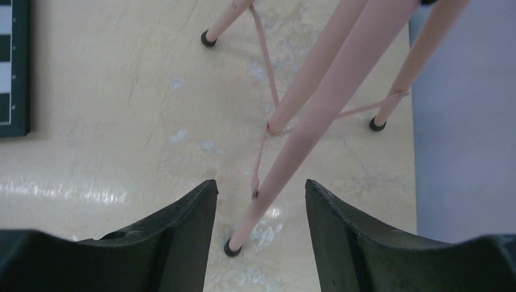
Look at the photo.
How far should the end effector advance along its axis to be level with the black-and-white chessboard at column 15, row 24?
23.1 cm.
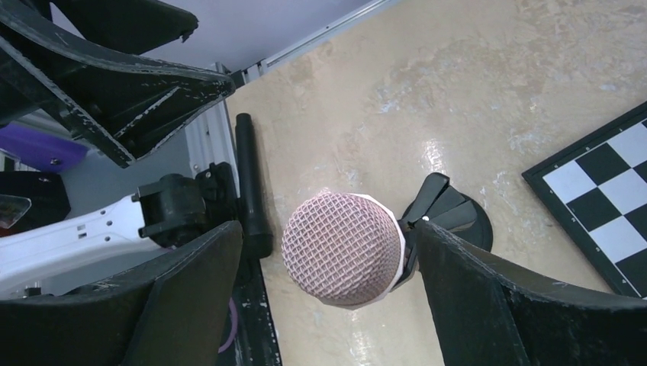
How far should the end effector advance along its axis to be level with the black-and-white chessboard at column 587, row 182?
16.1 cm.
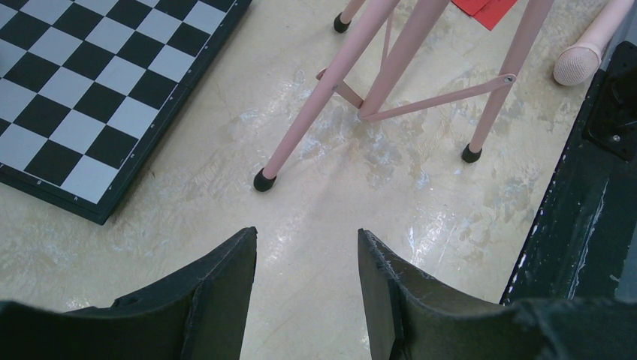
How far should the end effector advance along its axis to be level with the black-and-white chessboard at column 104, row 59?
23.6 cm.
